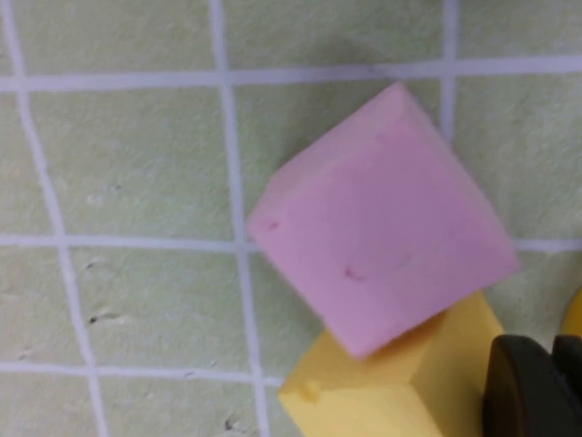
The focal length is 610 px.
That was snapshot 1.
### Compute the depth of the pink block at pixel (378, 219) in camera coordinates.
Approximately 4.1 inches.

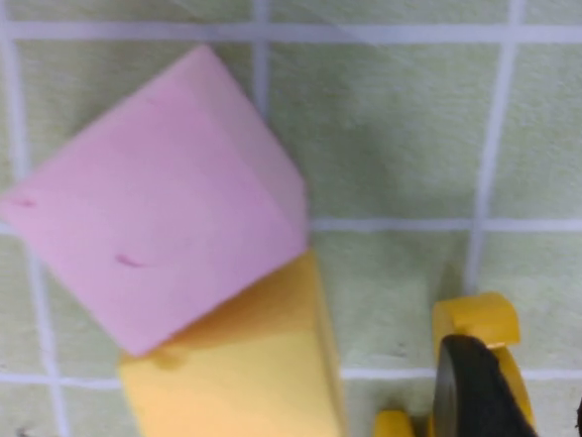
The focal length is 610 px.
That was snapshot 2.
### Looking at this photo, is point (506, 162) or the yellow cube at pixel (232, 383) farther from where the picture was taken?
Point (506, 162).

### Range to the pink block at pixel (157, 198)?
Approximately 3.6 inches.

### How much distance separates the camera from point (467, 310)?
Approximately 5.0 inches.

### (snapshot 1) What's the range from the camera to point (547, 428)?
Approximately 3.2 inches.

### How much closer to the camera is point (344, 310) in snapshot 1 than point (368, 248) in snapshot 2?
1.0 inches.

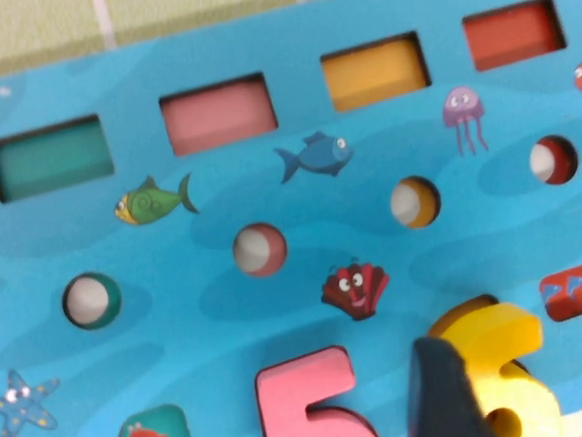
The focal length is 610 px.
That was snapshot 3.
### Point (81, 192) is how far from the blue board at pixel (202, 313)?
Approximately 1.5 inches.

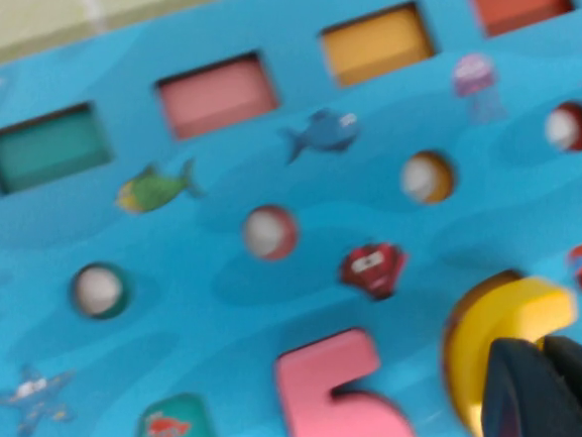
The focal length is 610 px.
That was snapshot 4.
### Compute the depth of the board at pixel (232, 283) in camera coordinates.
Approximately 5.3 inches.

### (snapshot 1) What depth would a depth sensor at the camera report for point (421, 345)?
Approximately 4.3 inches.

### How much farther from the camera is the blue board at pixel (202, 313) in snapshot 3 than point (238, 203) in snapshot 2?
1.8 inches.

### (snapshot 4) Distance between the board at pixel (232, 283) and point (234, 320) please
Approximately 0.3 inches.

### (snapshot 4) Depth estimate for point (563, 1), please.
Approximately 5.8 inches.

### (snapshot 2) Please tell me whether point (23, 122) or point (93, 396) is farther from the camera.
Point (93, 396).

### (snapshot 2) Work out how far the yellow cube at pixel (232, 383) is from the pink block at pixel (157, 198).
Approximately 1.4 inches.

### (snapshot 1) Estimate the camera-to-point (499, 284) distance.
Approximately 5.7 inches.

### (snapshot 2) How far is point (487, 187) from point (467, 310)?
Approximately 1.1 inches.

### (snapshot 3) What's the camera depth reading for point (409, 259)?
Approximately 5.7 inches.

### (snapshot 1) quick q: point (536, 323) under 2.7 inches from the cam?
No.

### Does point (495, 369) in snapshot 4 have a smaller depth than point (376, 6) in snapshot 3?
Yes.

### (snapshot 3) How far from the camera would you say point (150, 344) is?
Approximately 5.4 inches.

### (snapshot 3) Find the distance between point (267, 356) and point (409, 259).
Approximately 1.6 inches.

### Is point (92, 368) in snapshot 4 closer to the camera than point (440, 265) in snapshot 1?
No.

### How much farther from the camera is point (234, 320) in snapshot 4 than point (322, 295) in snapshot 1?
0.9 inches.

